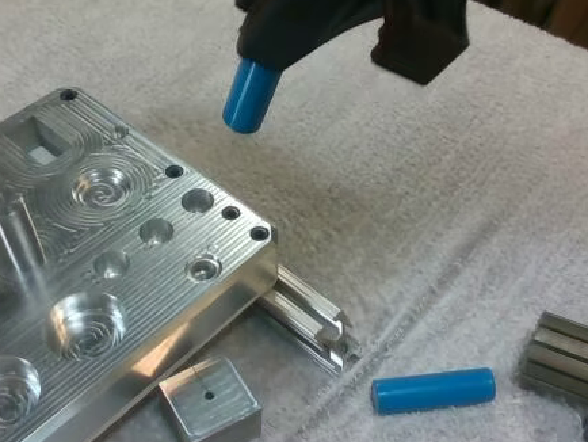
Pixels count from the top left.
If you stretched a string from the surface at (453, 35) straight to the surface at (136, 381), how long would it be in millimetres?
255

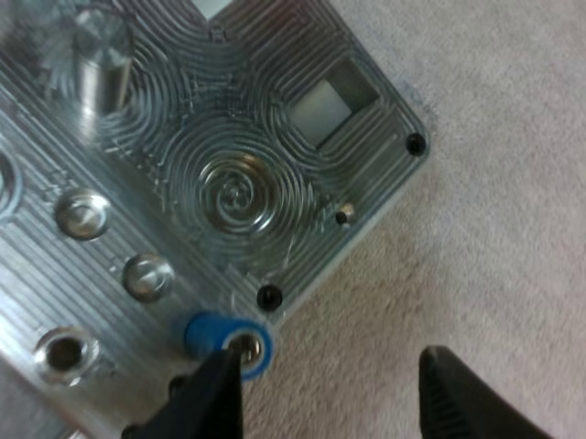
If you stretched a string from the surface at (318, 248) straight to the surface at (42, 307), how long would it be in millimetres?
101

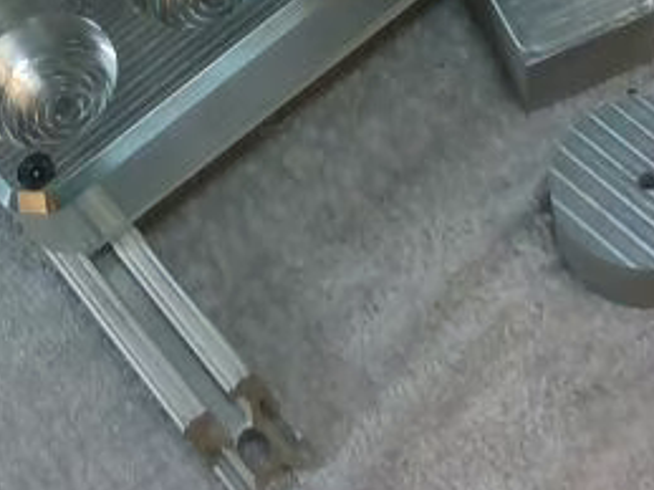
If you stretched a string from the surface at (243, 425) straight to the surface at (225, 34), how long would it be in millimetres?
104

